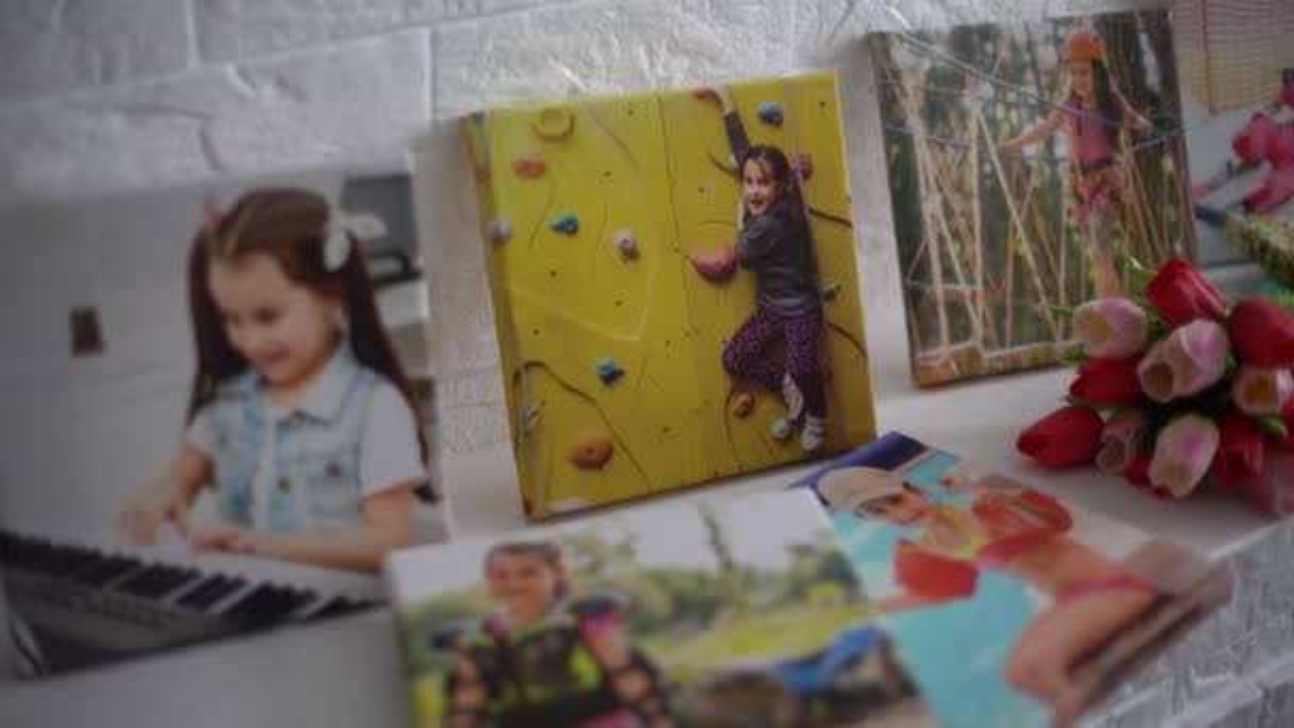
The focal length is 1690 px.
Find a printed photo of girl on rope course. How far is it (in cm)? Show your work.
Location: (1029, 182)
Opposite edges: (943, 382), (1097, 15)
Span in the image = sqrt((1097 - 943)^2 + (382 - 15)^2) = 398 px
True span: about 27.0 cm
Depth = focal length * true span / span in the image = 1690 * 27.0 / 398 = 114.6 cm
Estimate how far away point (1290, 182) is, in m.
1.244
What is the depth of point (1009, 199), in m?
1.146
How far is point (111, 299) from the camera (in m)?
0.882
